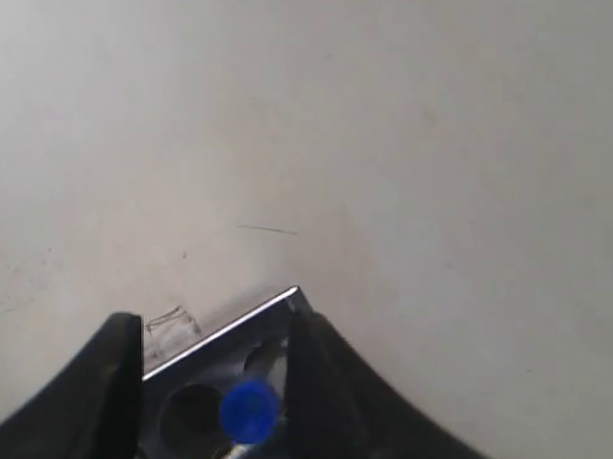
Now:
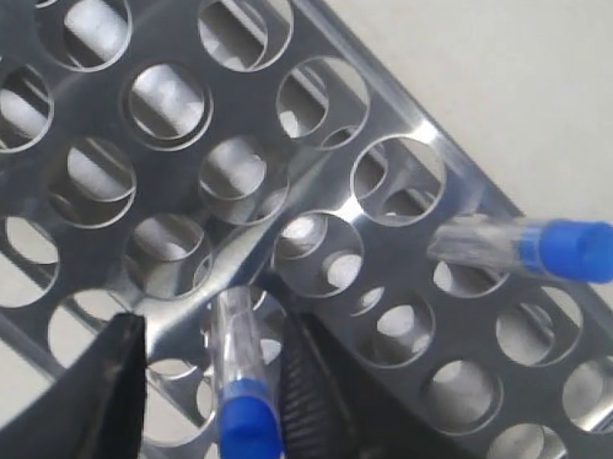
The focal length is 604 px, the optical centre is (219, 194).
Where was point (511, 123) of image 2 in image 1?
out of view
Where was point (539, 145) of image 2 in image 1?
out of view
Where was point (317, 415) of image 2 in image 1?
on the gripper
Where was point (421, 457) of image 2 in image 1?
on the gripper
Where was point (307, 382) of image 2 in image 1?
on the gripper
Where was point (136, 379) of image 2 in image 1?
on the gripper
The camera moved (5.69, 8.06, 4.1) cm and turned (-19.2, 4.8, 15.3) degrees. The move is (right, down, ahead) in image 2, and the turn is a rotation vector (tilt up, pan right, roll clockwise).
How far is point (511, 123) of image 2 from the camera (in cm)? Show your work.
Match in image 1: out of view, so can't triangulate
Depth by eye ≈ 23.5 cm
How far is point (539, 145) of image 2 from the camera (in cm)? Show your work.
Match in image 1: out of view, so can't triangulate
Depth by eye ≈ 23.7 cm
